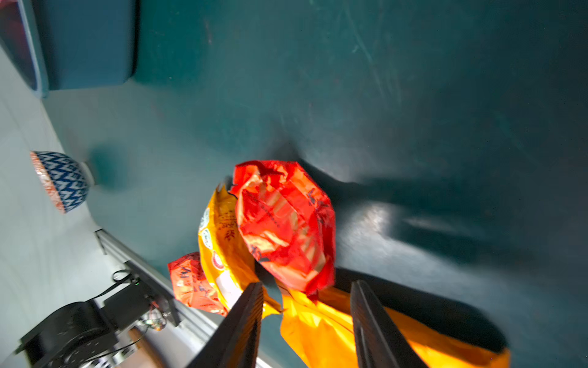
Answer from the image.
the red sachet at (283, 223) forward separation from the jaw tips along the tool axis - 2 centimeters.
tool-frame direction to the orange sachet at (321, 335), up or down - Go down.
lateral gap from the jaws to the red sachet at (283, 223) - 1 centimeter left.
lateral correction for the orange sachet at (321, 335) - Right.
